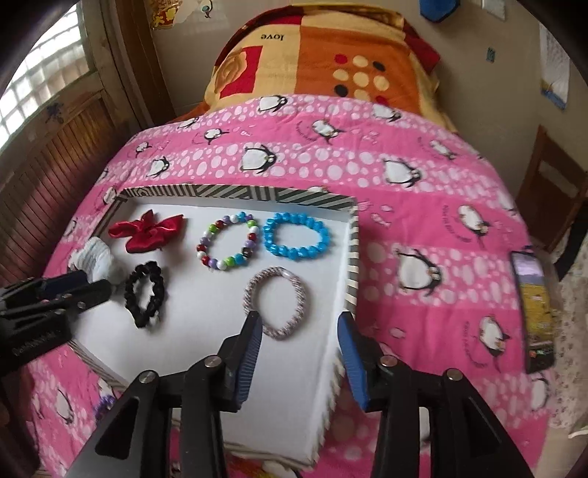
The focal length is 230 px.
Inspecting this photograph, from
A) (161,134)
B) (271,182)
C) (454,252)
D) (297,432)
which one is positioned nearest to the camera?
(297,432)

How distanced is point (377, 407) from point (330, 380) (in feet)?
0.273

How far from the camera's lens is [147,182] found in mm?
307

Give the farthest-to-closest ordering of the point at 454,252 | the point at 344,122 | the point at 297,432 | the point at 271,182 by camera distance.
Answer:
the point at 344,122, the point at 271,182, the point at 454,252, the point at 297,432

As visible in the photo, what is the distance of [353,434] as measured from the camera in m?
0.133

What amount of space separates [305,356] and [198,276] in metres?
0.128

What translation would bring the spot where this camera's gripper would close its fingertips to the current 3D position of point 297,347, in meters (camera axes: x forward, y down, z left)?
(0.044, 0.033, 0.000)

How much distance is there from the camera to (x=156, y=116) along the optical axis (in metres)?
0.550

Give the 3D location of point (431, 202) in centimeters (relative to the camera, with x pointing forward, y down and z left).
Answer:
(23.4, -7.1, -16.5)

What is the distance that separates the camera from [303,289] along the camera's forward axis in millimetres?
197

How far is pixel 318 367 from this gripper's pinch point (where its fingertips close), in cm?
6.0

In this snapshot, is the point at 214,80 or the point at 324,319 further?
the point at 214,80

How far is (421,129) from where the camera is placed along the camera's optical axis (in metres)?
0.290

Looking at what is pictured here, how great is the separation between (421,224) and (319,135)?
196 mm

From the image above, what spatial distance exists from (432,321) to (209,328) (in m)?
0.201

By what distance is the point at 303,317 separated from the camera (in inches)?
7.30

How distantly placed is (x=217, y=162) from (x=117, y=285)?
0.219m

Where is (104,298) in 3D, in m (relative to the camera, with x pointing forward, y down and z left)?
(0.135, 0.030, 0.158)

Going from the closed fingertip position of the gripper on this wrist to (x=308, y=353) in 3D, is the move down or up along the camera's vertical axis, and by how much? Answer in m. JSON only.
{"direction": "down", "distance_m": 0.037}

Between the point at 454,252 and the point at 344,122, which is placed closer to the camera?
the point at 454,252

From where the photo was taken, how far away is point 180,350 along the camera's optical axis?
0.174m

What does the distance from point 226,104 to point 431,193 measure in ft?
1.334

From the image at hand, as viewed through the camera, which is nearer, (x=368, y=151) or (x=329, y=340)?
(x=329, y=340)

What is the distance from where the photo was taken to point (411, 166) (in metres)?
0.259

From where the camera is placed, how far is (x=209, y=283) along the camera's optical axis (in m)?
0.207

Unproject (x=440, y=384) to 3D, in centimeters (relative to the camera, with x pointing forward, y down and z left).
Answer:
(6.3, 4.6, -5.4)

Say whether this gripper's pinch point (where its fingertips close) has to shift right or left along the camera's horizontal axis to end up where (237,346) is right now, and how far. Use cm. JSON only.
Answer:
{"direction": "left", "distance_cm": 2.5}
